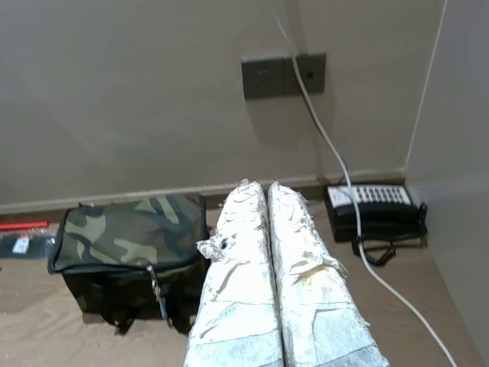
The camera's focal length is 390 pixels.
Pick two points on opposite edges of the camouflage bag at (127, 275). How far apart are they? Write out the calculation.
True span ≈ 27.5 cm
Opposite edges: (127, 203), (128, 328)
Apparent span = √((128 - 127)² + (328 - 203)²) = 125 px
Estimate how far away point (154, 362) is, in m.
0.788
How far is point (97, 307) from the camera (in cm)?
84.6
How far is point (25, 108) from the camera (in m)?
0.868
